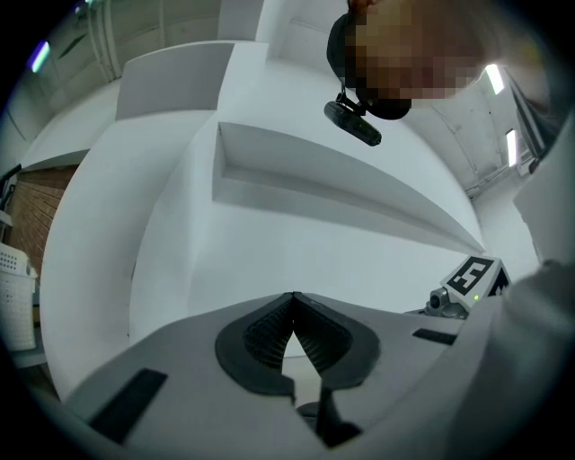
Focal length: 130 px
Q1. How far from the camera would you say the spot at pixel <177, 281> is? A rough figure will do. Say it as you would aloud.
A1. Twenty-one centimetres

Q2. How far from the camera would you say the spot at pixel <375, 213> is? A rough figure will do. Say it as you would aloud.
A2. Fifty-one centimetres

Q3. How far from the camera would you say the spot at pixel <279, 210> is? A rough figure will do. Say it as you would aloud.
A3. Forty centimetres

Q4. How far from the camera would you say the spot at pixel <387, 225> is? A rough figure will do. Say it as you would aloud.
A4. Fifty-one centimetres

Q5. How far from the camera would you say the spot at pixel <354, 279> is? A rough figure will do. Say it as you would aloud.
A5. Thirty-nine centimetres

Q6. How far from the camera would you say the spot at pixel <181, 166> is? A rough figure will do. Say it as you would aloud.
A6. Eighteen centimetres

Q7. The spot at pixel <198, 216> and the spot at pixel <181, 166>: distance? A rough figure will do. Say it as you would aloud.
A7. Thirteen centimetres

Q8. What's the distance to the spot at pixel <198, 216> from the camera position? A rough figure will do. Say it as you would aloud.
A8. Twenty-eight centimetres

